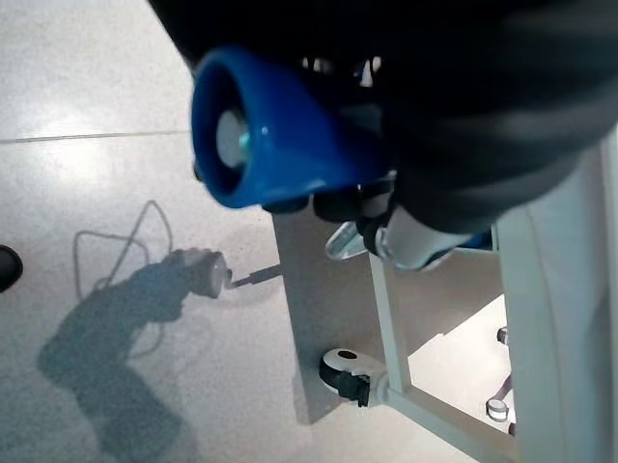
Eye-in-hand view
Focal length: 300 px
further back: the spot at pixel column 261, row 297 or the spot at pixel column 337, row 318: The spot at pixel column 337, row 318.
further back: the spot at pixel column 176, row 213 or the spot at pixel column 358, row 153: The spot at pixel column 176, row 213.
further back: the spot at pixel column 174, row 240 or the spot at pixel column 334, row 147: The spot at pixel column 174, row 240.
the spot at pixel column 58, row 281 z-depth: 42.0 cm.
